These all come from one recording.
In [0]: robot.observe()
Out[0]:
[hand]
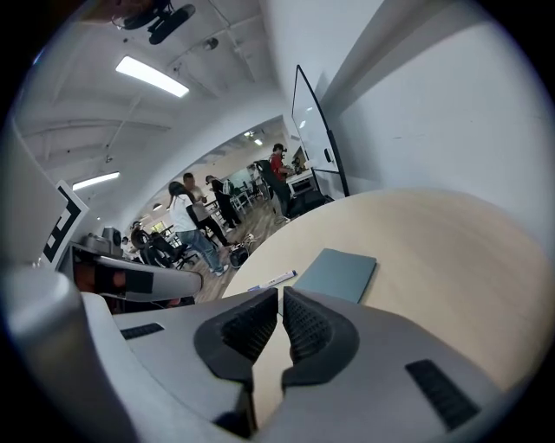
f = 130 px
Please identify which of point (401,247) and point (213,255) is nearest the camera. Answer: The nearer one is point (401,247).
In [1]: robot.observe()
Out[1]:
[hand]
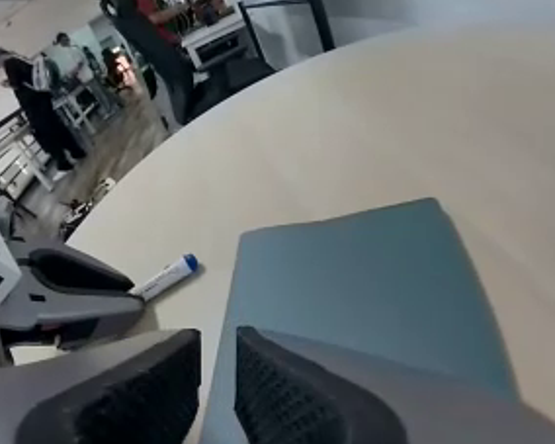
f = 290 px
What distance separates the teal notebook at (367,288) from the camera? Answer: Roughly 0.18 meters.
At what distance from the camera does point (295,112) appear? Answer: It's about 0.42 meters away.
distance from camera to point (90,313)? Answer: 0.18 meters.
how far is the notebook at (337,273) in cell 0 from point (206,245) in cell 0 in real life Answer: I'd say 2.09 meters.
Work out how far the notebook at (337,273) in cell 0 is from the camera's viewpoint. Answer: 0.29 meters, roughly.
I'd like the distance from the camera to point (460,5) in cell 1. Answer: Its depth is about 0.64 meters.
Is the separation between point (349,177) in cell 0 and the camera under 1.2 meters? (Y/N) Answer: N
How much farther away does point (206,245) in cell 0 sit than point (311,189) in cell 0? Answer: Roughly 0.45 meters farther from the camera.
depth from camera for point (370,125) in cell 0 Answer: Approximately 0.74 meters.
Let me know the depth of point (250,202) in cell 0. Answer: That's 5.46 meters.
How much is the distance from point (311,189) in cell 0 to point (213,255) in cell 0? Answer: Roughly 1.80 meters in a straight line.
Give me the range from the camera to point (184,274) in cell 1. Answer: Depth: 0.24 meters.
